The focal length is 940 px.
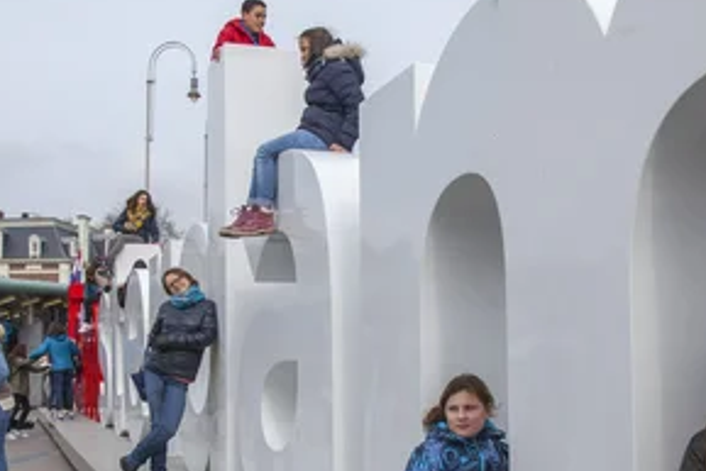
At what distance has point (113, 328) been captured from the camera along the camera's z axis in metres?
13.7

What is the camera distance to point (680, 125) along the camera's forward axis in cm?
269

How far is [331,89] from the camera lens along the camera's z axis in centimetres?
633

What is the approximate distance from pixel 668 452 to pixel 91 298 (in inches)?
608

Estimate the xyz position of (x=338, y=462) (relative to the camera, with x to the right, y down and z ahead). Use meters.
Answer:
(-0.08, 1.19, 4.82)

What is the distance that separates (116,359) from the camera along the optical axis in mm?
12910

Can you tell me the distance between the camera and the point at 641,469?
267cm

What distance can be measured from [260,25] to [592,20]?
5.05m

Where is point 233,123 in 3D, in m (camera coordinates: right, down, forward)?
(-0.93, -0.86, 7.39)

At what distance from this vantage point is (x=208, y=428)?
7269 millimetres

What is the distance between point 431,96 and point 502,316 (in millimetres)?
1028

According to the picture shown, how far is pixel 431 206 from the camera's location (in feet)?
13.1

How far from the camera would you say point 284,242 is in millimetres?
6138

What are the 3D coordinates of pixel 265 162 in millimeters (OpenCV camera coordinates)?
(-576, -469, 6163)

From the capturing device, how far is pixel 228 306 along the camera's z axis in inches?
268
